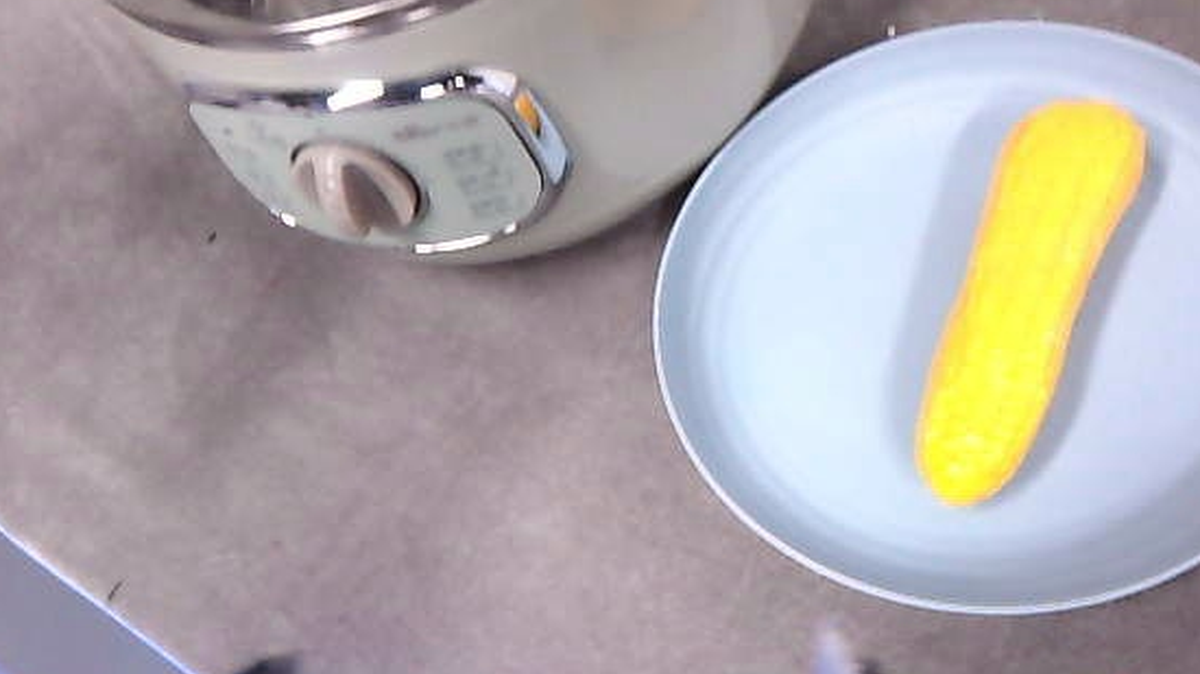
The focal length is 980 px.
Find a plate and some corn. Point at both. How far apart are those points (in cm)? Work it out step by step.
Plate: at (812, 400), depth ≈ 33.1 cm
Corn: at (1028, 293), depth ≈ 28.6 cm
Offset across the image ≈ 5.8 cm
Depth offset = 33.1 - 28.6 = 4.5 cm
Distance = √(offset across the image² + depth offset²) = √(5.8² + 4.5²) = 7.3 cm
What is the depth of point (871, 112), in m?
0.348
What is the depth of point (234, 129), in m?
0.302
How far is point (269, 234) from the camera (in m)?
0.422
